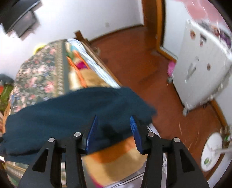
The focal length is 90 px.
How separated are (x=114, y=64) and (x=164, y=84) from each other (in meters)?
0.59

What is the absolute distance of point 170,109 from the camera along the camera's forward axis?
62.3 centimetres

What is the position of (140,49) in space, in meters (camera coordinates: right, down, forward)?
(0.357, -0.629, 1.062)

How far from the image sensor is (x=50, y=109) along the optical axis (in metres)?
0.18

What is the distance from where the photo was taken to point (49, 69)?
311 mm

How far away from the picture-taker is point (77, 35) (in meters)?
0.71

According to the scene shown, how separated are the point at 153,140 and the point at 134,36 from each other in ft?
5.46

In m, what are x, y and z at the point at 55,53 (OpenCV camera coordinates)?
(-0.304, -0.222, 0.356)

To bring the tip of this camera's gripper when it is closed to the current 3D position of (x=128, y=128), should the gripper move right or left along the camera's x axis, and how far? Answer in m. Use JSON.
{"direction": "right", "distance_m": 0.026}

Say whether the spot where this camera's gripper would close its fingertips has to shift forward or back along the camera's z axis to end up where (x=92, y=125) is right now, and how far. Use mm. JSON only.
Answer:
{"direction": "back", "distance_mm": 40}

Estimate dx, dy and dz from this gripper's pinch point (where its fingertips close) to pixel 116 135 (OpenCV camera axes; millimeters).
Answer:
(4, 35, 22)

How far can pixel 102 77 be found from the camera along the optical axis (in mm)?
344

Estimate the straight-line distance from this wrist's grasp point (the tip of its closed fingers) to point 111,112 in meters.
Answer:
0.05

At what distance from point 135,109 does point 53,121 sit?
18.3 centimetres

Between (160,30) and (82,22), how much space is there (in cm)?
119.4

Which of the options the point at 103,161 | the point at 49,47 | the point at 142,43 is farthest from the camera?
the point at 142,43

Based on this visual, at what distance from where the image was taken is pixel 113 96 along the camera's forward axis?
202 mm

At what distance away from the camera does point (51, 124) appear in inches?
6.26

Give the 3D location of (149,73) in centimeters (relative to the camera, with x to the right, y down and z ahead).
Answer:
(36.1, -22.6, 83.8)

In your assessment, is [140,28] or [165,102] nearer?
[165,102]

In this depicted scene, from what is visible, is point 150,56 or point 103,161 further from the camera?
point 150,56

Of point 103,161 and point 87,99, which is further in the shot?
point 87,99

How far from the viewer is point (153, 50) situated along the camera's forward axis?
3.332 feet

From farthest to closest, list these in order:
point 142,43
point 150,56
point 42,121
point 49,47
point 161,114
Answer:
point 142,43
point 150,56
point 161,114
point 49,47
point 42,121

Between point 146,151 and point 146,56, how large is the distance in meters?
1.12

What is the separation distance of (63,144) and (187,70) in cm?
70.0

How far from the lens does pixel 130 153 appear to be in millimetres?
132
